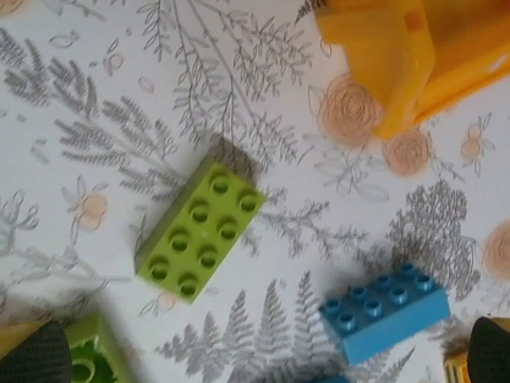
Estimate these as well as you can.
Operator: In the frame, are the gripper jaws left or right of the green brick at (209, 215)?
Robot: right
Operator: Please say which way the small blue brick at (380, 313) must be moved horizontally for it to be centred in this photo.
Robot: left
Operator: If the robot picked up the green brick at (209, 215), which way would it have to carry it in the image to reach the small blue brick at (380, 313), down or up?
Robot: down
